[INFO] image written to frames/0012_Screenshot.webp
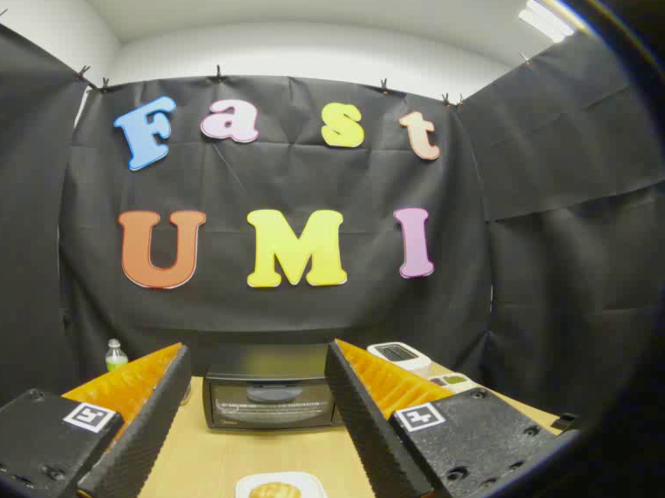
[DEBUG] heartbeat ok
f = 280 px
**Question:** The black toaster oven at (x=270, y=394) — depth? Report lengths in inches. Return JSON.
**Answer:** {"result_in": 18.3}

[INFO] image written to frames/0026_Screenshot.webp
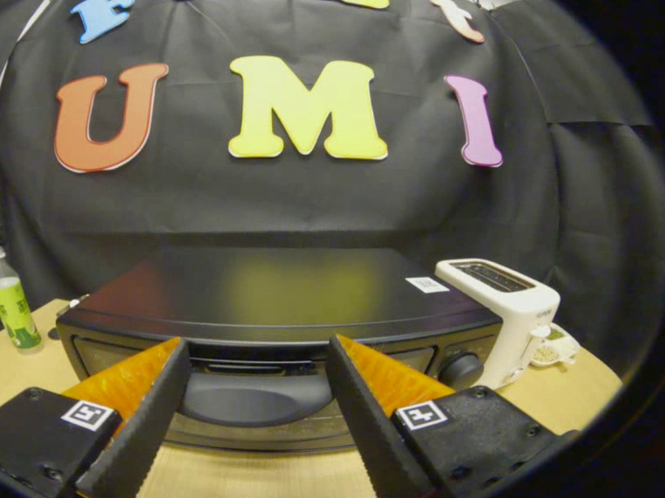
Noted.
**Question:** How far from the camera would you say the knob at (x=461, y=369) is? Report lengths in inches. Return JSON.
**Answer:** {"result_in": 6.5}

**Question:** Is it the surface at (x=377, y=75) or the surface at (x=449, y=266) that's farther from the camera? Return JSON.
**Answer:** {"result": "surface at (x=377, y=75)"}

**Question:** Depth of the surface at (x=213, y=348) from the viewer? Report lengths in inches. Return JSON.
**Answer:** {"result_in": 5.3}

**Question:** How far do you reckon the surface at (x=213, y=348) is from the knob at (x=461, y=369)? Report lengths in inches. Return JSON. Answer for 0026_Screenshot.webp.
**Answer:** {"result_in": 6.5}

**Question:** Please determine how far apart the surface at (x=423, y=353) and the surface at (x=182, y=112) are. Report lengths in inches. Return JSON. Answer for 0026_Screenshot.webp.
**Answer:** {"result_in": 23.5}

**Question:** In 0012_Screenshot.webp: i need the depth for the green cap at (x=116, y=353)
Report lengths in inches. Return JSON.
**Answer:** {"result_in": 18.8}

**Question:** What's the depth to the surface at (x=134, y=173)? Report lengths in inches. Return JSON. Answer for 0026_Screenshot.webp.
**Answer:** {"result_in": 16.8}

